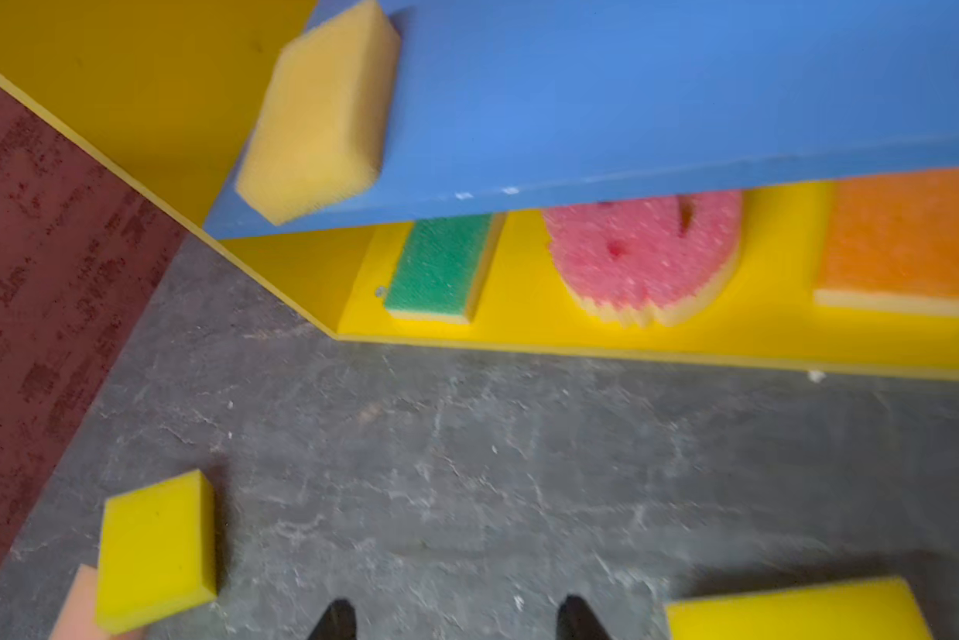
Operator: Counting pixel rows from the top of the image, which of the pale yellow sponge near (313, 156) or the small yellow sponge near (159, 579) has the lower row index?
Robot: the pale yellow sponge
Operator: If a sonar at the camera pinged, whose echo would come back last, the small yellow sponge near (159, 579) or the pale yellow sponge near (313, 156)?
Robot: the small yellow sponge
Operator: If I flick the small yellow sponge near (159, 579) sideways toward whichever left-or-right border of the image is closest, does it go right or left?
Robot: left
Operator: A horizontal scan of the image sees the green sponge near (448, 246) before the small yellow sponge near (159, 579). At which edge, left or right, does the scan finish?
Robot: left
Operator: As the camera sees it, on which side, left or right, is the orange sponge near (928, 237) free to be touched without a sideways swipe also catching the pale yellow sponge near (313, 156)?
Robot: right
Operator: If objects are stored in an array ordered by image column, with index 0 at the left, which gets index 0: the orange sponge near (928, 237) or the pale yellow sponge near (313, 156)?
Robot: the pale yellow sponge
